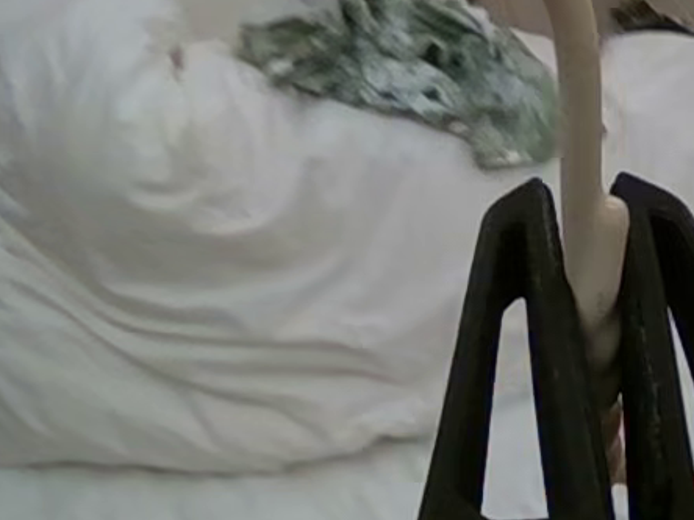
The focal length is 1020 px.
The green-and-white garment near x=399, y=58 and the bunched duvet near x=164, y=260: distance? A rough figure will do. 316 mm
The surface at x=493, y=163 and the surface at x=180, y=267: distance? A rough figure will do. 328 mm
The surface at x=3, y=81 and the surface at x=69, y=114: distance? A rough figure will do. 163 mm
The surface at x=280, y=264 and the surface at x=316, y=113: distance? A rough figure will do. 160 mm
